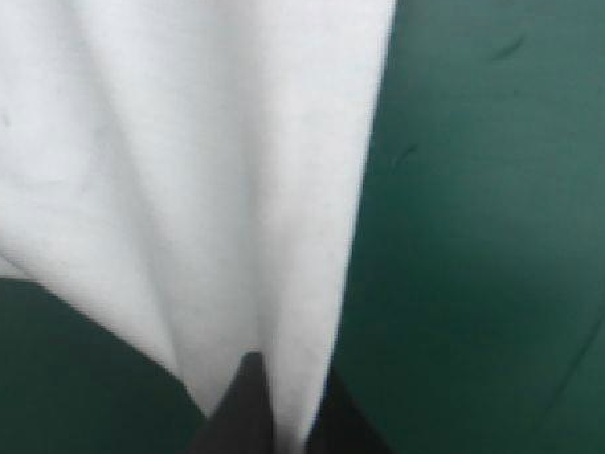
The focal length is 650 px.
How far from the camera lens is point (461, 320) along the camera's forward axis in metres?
0.158

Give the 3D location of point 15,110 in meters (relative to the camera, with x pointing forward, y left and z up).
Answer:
(0.161, 0.071, 0.029)

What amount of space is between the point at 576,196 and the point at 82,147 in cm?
11.6

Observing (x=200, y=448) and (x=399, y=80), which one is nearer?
(x=200, y=448)

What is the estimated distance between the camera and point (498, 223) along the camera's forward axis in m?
0.154

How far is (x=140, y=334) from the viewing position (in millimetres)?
163

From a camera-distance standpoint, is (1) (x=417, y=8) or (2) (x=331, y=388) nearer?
(2) (x=331, y=388)

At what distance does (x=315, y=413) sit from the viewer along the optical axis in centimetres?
9.5

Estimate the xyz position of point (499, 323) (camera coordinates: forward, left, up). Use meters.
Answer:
(0.157, -0.047, -0.023)

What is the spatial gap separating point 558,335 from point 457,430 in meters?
0.034

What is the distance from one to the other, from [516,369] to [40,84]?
134mm

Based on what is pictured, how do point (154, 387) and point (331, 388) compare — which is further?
point (154, 387)

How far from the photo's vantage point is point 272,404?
9.9cm

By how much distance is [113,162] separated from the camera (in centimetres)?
15.7

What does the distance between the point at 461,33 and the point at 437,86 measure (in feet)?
0.041

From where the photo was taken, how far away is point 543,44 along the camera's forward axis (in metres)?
0.146

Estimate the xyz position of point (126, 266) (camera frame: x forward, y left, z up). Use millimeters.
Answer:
(160, 43, -10)

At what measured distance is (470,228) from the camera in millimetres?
155

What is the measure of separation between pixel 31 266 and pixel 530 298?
12.1 cm

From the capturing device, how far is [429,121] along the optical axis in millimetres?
152
